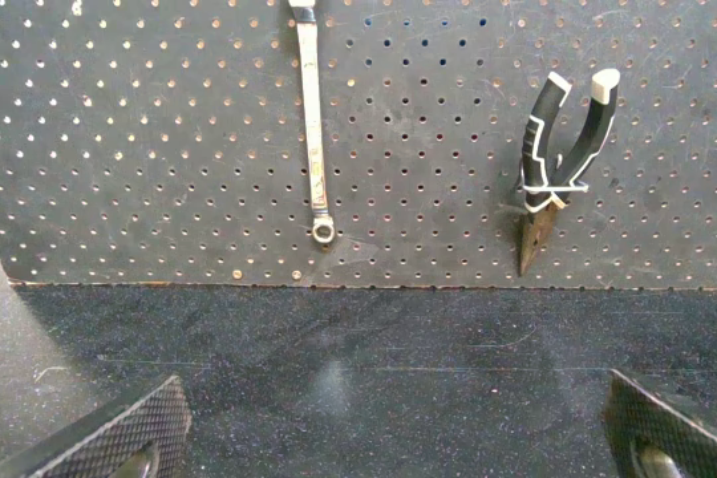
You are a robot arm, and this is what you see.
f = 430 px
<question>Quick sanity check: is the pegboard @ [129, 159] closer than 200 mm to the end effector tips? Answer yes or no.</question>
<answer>no</answer>
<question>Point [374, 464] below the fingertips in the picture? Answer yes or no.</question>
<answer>yes</answer>
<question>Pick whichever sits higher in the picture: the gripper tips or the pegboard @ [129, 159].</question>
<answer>the pegboard @ [129, 159]</answer>
